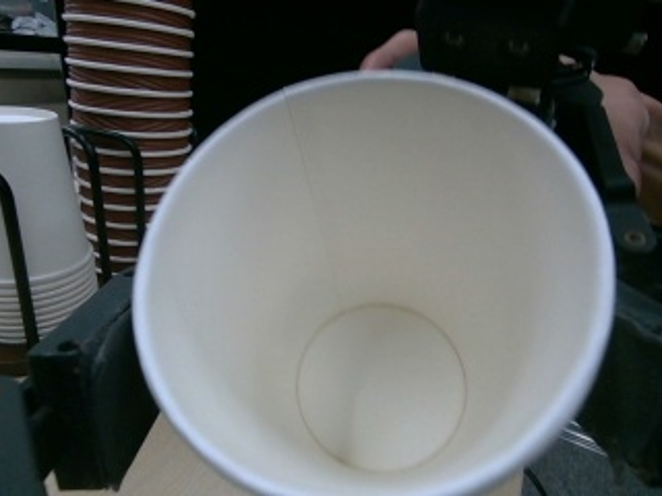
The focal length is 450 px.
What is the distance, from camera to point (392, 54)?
0.597 ft

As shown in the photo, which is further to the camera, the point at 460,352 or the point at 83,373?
the point at 460,352

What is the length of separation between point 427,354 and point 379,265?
2.6cm

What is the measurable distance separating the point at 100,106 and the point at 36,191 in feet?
0.290

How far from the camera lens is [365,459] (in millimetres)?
107

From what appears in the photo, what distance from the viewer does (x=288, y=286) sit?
0.105 m

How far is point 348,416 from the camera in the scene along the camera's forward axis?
0.115 meters

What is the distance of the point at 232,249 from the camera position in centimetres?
8.8

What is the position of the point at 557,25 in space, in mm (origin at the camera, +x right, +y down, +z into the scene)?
(67, -66, 134)

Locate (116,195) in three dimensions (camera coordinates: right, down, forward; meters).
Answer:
(-0.157, -0.039, 0.325)

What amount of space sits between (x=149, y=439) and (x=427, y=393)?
18.4cm

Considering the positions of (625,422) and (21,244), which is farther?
(21,244)

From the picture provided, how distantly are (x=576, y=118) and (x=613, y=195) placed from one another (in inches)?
1.27

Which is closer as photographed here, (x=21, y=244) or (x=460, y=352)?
(x=460, y=352)

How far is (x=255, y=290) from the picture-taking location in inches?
3.73

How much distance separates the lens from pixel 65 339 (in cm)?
7.2

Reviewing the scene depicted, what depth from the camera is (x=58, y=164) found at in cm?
26.0

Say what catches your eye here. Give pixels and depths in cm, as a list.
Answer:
- cup [369, 288]: 12.0 cm
